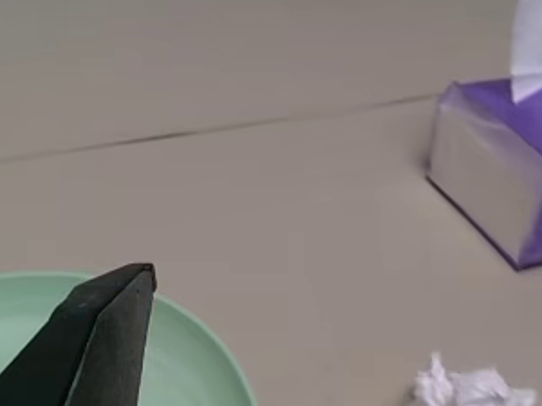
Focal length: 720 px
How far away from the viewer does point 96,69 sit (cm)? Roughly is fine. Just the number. 55
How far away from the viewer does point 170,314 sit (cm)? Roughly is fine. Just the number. 27
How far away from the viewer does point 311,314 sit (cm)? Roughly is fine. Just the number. 32
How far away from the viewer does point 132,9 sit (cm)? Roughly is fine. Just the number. 66
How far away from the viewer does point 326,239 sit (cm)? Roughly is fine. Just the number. 36
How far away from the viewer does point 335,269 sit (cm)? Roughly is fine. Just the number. 34
